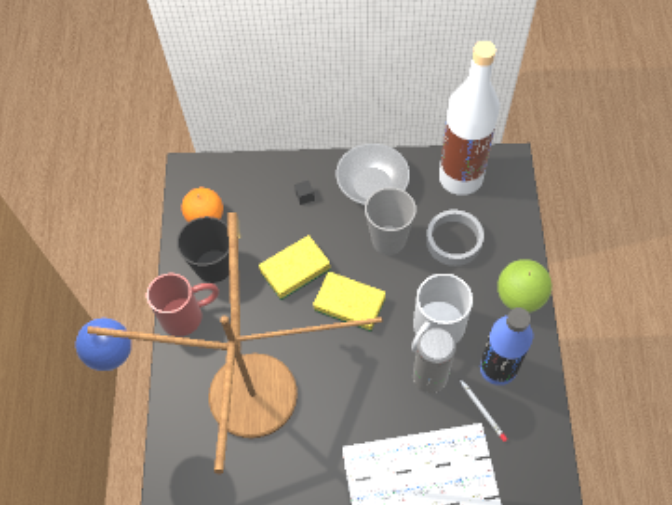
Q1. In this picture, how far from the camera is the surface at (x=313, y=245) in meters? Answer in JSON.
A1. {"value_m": 1.31}

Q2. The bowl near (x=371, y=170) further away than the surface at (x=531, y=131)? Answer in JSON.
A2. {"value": false}

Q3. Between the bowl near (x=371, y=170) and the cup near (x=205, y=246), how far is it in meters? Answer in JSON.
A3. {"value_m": 0.31}

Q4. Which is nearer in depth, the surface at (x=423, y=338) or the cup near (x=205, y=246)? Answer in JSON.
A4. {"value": "surface at (x=423, y=338)"}

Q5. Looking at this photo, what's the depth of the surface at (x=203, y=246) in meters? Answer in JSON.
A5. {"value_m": 1.32}

